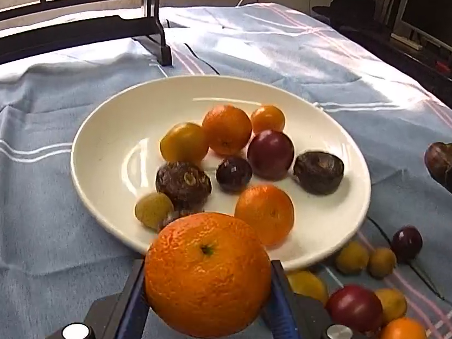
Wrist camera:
1. In image terms, which way, left or right, should the gripper shift to go from the yellow-green fruit at <353, 258> over to the orange at <208, 263>?
Left.
2. Consider two claims. First: the orange at <208, 263> is farther from the lens than the tangerine at <226, 125>. Second: the tangerine at <226, 125> is farther from the lens than the orange at <208, 263>. Which one is correct, the first claim or the second claim?
The second claim.
3. If the photo is flipped horizontally, on which side of the yellow-green fruit at <353, 258> would the tangerine at <226, 125> appear: right or left?
Right.
4. Which half of the photo would a careless crop have to discard to lose the part of the white plate at <115, 150>, left or right?
Left.
5. Considering only the tangerine at <226, 125> and the orange at <208, 263>, is the orange at <208, 263> in the background or the foreground?
The foreground.
